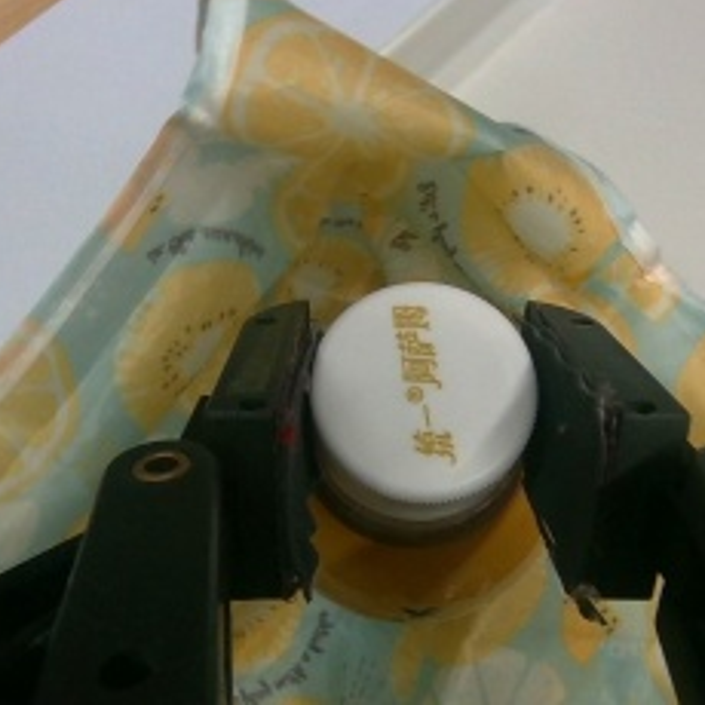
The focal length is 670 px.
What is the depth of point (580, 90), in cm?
29.9
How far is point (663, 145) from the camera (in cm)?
28.8
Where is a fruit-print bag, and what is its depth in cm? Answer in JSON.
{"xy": [326, 185], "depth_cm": 16.8}
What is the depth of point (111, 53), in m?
0.31
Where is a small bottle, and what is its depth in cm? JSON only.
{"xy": [424, 375], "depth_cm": 9.3}
